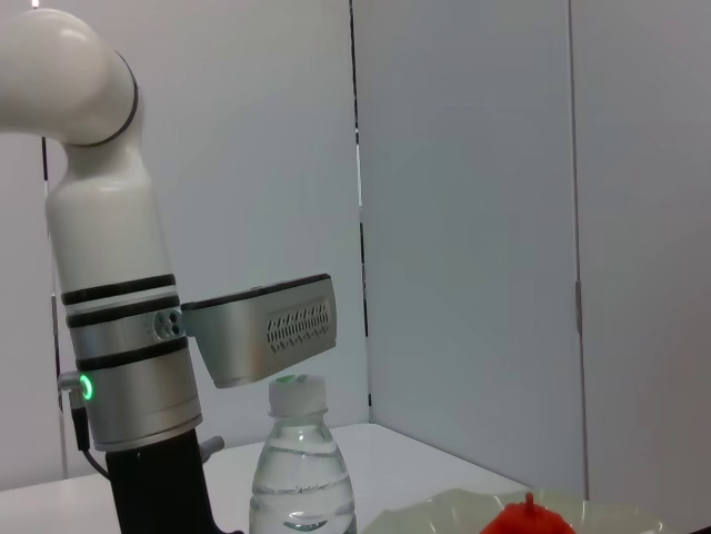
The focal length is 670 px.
[request] How much farther than the point at <252, 500> is the point at <457, 297> from the camera? Round it.
[reply] 16 inches
[request] Need to know how much deeper the point at <360, 340> is than the point at <449, 185>. Round it.
[reply] 8 inches
[request] Along the viewing direction, how far away is the point at <647, 216>? Round it.
[reply] 22 inches
[request] depth of the point at <671, 514>
Round it.
[reply] 22 inches
[request] Tell me the distance between the point at <647, 216> and the point at <457, 297>. Round it.
[reply] 11 inches
